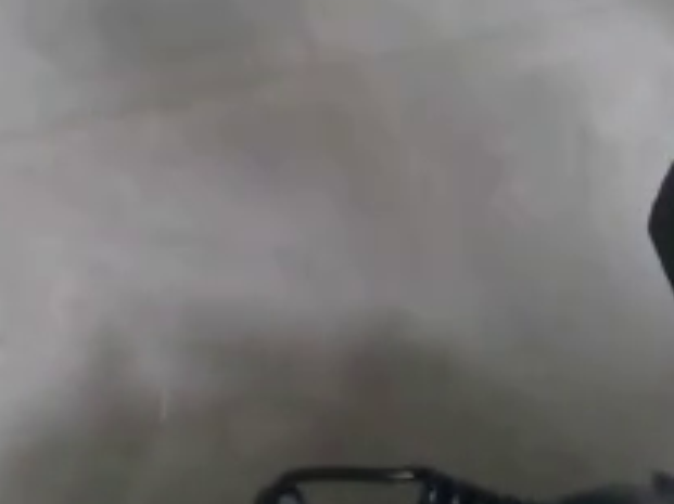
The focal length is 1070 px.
[request] Let me know the depth of the spot at pixel column 558, row 284.
Options: 0.720 metres | 1.358 metres
[reply] 0.720 metres
[request] Camera distance of the spot at pixel column 294, row 378?
Options: 0.682 metres | 1.210 metres
[reply] 0.682 metres
[request] How far off is the spot at pixel column 382, row 310 from whoever took this picture?
Options: 1.038 metres | 0.694 metres
[reply] 0.694 metres
[request] Camera distance of the spot at pixel column 17, row 346?
Options: 0.642 metres | 1.109 metres
[reply] 0.642 metres
